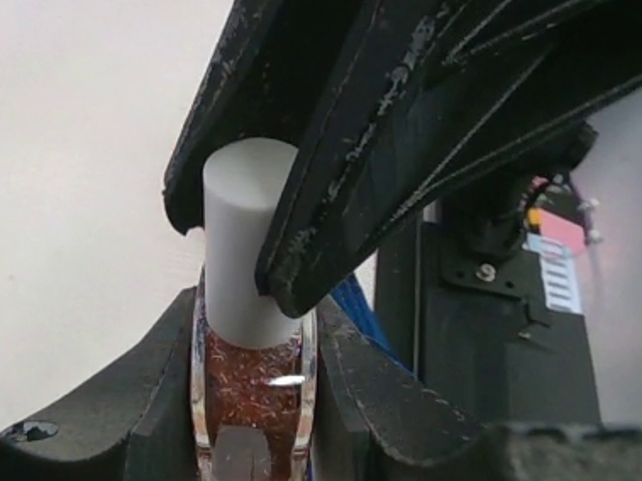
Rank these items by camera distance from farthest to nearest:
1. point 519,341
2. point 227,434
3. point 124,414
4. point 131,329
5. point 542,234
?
point 542,234 > point 519,341 > point 131,329 > point 227,434 > point 124,414

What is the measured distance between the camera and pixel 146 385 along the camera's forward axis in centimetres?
9.1

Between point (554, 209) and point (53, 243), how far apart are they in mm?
421

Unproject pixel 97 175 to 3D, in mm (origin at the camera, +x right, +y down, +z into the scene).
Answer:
(-179, -52, 517)

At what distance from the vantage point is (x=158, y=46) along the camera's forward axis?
61.9cm

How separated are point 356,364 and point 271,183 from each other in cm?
3.2

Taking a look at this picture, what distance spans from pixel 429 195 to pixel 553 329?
1.487 feet

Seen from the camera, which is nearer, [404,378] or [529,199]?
[404,378]

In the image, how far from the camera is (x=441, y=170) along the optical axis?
10.4 centimetres

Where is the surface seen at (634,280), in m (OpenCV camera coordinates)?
(0.260, 0.033, 0.575)

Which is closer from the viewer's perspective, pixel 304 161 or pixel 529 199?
pixel 304 161

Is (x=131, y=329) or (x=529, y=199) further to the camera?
(x=529, y=199)

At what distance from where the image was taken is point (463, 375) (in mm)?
485

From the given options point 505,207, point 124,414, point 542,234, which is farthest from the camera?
point 542,234

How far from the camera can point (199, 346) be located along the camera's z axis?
0.112 metres

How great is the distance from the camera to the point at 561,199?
610mm

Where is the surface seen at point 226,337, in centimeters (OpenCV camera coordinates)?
(-1.6, 1.7, 11.4)

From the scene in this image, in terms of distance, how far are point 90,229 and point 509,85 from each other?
0.430 m

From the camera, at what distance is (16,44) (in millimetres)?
581

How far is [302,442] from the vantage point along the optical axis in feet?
0.398

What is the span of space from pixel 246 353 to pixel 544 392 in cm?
42.3

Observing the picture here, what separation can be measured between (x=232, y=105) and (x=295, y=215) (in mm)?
19

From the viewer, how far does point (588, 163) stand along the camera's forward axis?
0.649 metres
